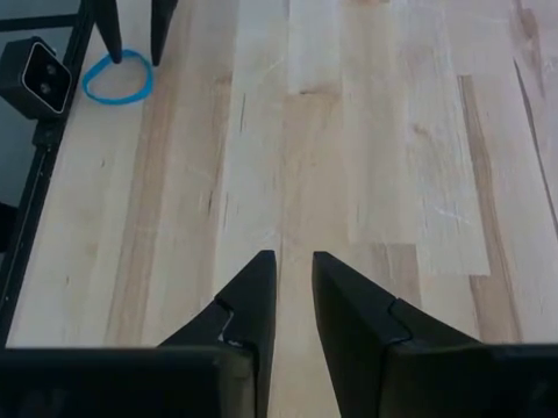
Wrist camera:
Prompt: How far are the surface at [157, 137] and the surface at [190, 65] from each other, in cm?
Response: About 7.4 cm.

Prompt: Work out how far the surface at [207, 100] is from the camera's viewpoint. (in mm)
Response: About 306 mm.

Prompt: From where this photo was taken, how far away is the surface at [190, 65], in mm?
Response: About 321 mm.

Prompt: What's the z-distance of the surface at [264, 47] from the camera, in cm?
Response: About 32.1 cm.

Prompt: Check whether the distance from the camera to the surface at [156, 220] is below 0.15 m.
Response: No.

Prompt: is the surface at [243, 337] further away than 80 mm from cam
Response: No.

